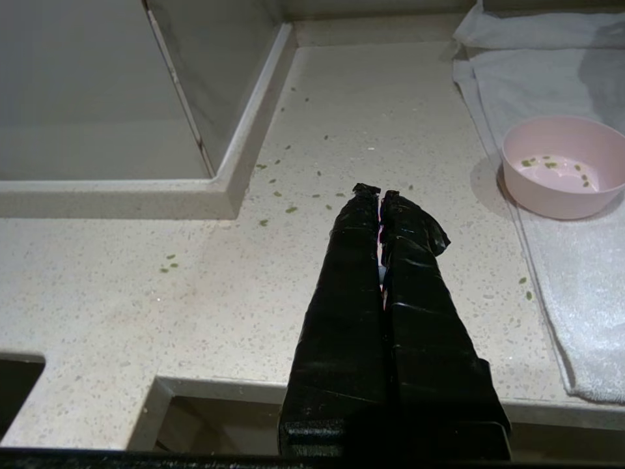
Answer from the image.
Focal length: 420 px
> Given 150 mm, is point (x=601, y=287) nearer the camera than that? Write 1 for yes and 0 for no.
0
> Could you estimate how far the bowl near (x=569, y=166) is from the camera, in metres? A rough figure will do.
Approx. 0.43 m
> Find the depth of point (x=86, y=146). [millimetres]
Approx. 429 mm
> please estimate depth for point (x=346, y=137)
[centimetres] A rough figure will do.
Approx. 54 cm
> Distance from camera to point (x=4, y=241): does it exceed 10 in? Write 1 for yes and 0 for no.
1
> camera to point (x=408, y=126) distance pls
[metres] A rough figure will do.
Approx. 0.54 m
